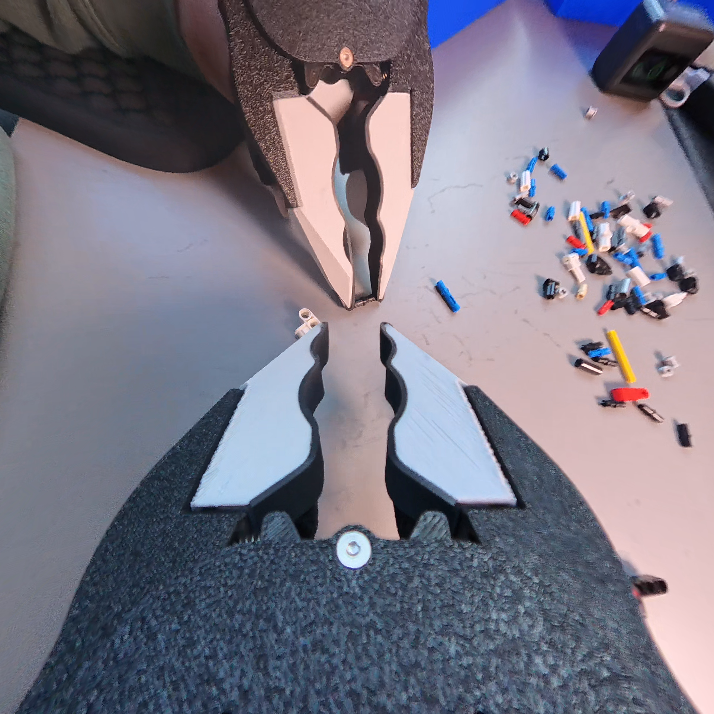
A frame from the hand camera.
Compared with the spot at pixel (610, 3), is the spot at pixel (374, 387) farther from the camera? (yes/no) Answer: no
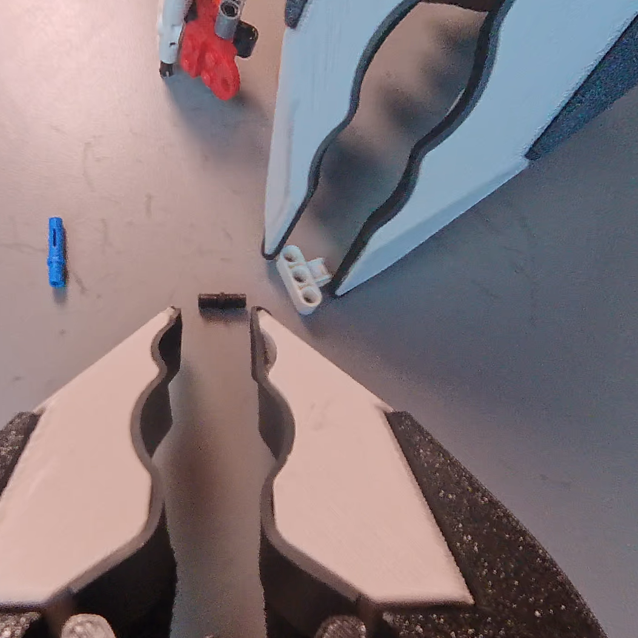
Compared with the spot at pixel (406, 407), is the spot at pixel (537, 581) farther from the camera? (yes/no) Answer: no
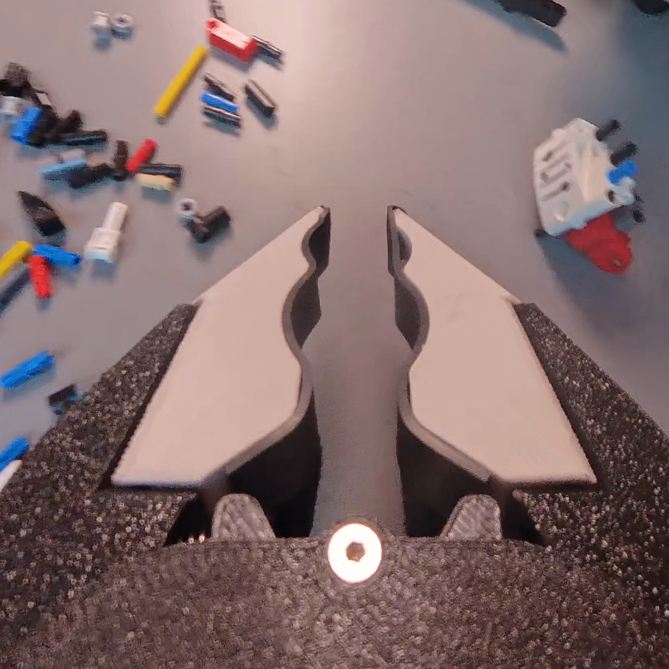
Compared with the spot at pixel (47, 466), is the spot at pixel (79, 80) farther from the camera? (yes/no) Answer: yes
